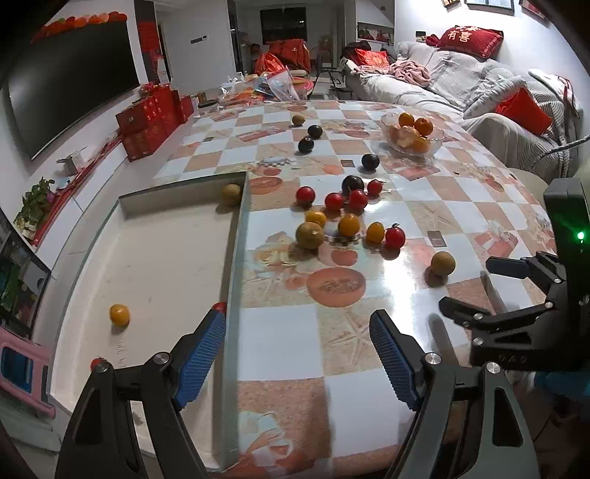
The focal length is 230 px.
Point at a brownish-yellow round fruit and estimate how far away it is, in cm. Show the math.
Position in the image: (310, 233)
Endpoints: (295, 233), (324, 237)
Span in pixels = √((324 - 295)² + (237 - 233)²) = 29 px
True span ≈ 2.6 cm
Depth = focal length · true span / span in pixels = 230 · 2.6 / 29 = 20.6 cm
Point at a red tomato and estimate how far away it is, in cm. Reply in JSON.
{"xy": [394, 235], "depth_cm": 20.7}
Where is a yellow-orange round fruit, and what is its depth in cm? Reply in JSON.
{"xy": [120, 311], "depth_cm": 15.4}
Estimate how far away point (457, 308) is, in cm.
14.2
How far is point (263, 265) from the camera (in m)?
0.212
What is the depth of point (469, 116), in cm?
72.4
